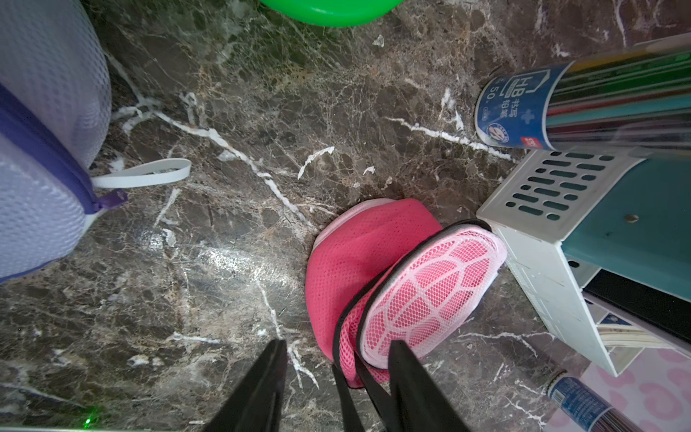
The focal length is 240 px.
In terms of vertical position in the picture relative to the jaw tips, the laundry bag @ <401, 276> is further up.
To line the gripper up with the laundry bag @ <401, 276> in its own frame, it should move 0.044 m to the right and 0.021 m down.
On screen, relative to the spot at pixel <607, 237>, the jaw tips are lower.
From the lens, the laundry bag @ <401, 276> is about 0.164 m away.
